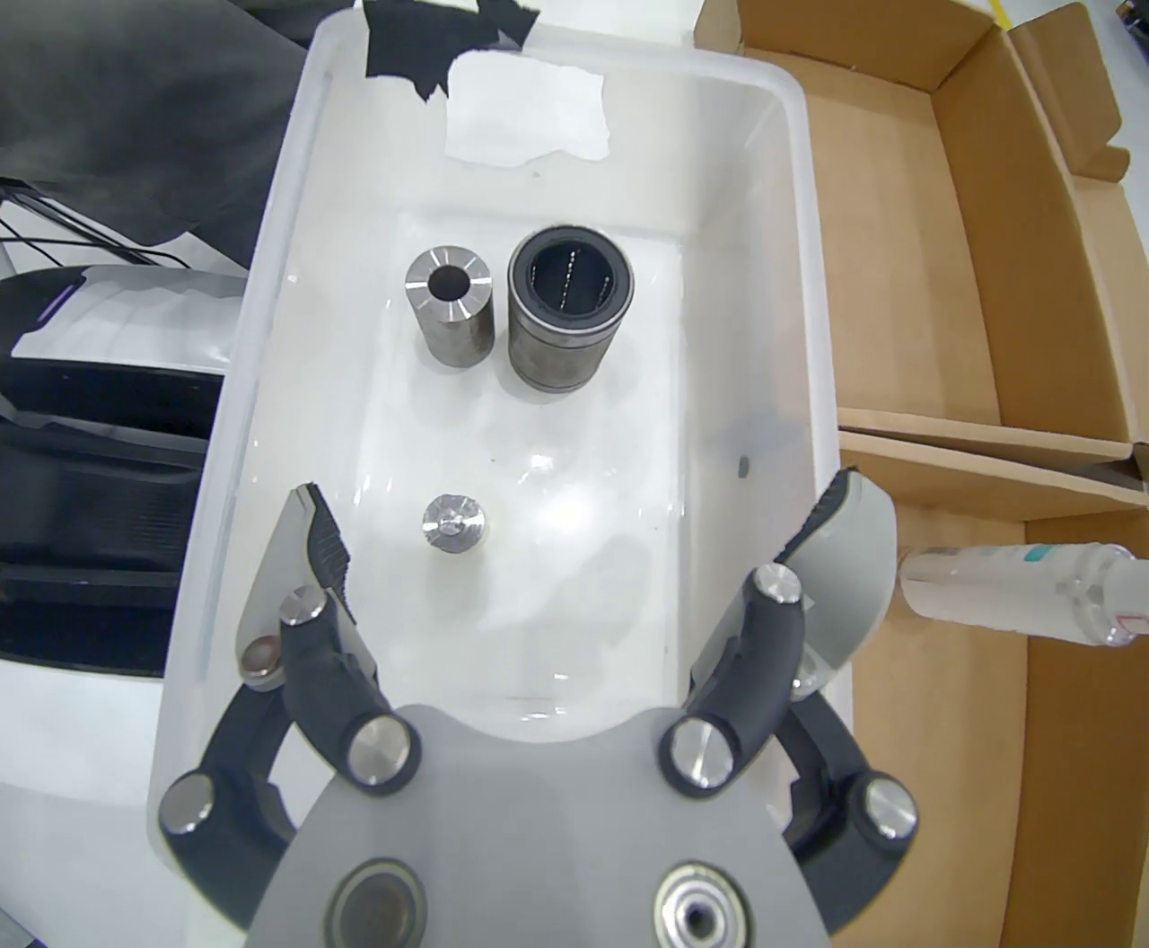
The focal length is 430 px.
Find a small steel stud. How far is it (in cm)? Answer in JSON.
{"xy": [456, 523], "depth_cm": 17.5}
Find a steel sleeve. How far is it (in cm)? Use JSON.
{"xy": [448, 303], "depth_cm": 18.8}
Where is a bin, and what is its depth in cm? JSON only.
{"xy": [791, 271], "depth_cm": 16.0}
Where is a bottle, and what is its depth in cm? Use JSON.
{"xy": [1014, 598], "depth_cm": 16.9}
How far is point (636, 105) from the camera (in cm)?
18.3
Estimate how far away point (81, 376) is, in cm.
44.3
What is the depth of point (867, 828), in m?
0.06
